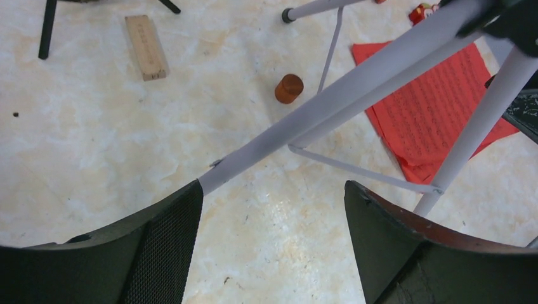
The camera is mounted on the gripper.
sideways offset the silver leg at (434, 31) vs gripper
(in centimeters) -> right: 6.2
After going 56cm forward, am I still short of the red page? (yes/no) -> No
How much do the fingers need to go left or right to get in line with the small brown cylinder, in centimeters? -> right: 2.0
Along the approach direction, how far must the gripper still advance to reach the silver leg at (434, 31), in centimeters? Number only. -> 2.2
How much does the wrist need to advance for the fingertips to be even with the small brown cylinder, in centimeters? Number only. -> 19.6
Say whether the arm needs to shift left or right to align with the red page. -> right
